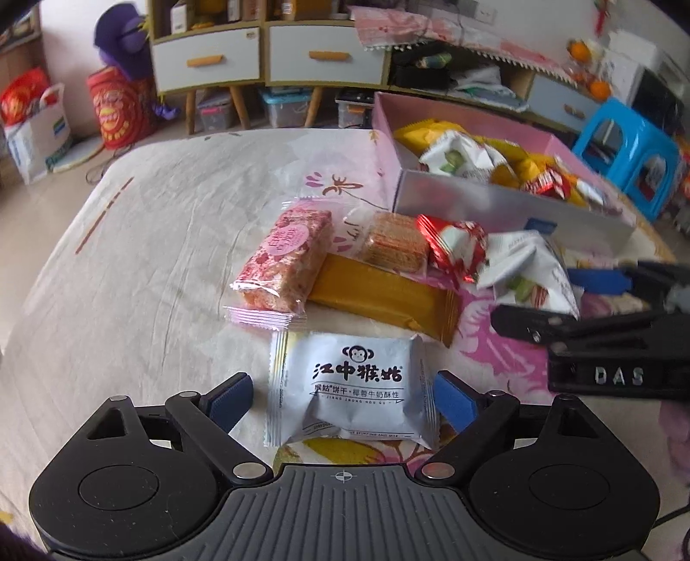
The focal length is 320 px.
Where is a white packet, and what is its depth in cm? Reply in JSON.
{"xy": [346, 386], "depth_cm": 14.3}
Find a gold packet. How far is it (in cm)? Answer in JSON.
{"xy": [348, 285], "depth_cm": 18.8}
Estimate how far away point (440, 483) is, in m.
0.057
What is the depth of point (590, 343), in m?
0.103
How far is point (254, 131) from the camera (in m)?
0.328
